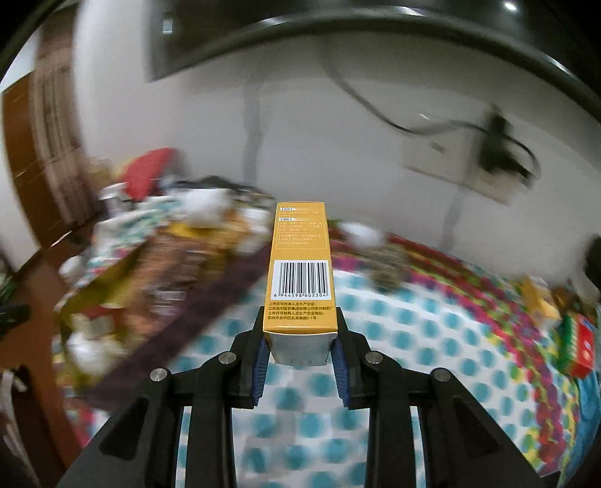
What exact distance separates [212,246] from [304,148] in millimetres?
233

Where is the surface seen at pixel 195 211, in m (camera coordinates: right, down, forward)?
(-0.127, -0.052, 0.258)

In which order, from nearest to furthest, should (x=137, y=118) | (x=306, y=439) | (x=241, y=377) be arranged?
(x=241, y=377) → (x=306, y=439) → (x=137, y=118)

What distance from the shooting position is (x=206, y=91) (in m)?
0.39

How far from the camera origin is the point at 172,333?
0.19m

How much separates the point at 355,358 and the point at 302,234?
0.07 m

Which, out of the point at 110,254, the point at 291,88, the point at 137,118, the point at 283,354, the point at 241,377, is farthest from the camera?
the point at 137,118

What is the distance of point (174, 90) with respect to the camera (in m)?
0.43

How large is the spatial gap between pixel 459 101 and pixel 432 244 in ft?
0.75

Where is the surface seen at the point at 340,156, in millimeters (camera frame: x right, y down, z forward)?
(64, -155, 341)

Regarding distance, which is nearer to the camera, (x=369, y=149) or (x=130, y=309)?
(x=130, y=309)

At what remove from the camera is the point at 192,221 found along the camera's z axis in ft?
0.88

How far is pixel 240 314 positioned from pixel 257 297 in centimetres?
3.0

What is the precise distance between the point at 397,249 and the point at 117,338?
0.36 m

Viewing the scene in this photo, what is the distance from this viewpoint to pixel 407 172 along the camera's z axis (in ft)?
0.97

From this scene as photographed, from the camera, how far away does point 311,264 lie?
4.25 inches

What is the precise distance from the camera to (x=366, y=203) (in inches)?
14.37

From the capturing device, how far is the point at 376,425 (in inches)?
1.87

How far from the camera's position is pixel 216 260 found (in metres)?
0.24

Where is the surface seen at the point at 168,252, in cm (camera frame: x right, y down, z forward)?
(-16.2, -0.2, 25.1)

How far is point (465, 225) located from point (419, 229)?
0.08 meters

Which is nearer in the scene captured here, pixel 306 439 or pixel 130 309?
pixel 306 439
